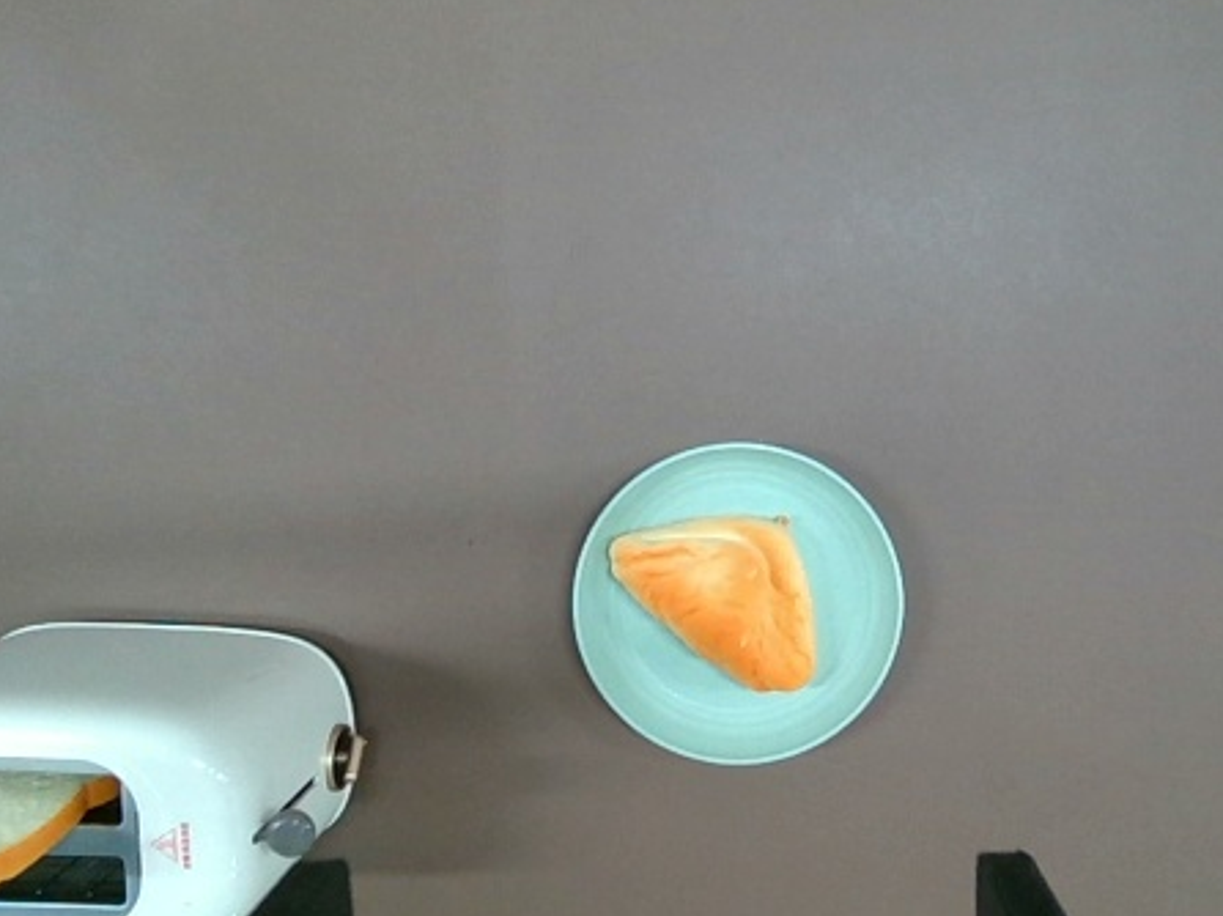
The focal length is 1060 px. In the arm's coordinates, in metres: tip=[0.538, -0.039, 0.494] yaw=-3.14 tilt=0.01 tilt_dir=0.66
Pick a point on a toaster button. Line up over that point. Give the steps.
Toaster button: pixel (286, 832)
Going straight down, the gripper lands at: (734, 466)
Gap right in the image ~ -0.226 m
Gap up in the image ~ -0.166 m
Image right, in the arm's axes = (cos(yaw), sin(yaw)) = (cos(-3.14), sin(-3.14)) = (-1.000, -0.002)
Image up, in the arm's axes = (-sin(yaw), cos(yaw)) = (0.002, -1.000)
Move = gap right * image right + gap up * image up = -0.226 * (-1.000, -0.002) + (-0.166) * (0.002, -1.000) = (0.226, 0.166) m
Target = tip + move = (0.538, -0.039) + (0.226, 0.166) = (0.764, 0.127) m
Distance to move = sqrt(0.226**2 + 0.166**2) = 0.280 m
Lined up to begin with (within 0.02 m)? 0.280 >= 0.02, so no
